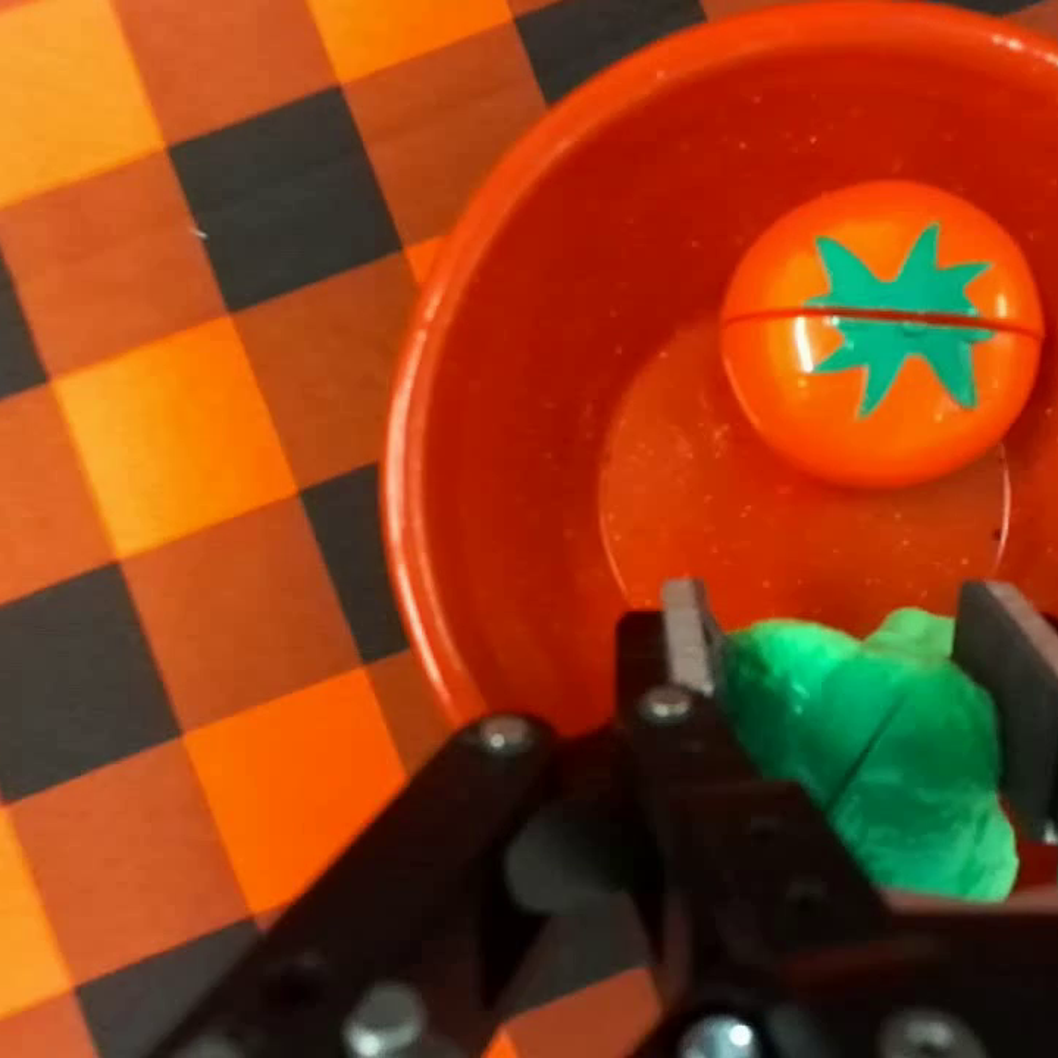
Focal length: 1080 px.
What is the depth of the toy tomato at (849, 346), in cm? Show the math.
True size: about 5.6 cm
Edges: (734, 390), (1030, 279)
Size in the image = sqrt((1030 - 734)^2 + (390 - 279)^2) = 316 px
Distance from the camera = focal length * true size / size in the image = 1080 * 5.6 / 316 = 19.1 cm
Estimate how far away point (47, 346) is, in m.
0.230
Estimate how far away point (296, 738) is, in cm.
22.8
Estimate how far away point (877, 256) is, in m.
0.192
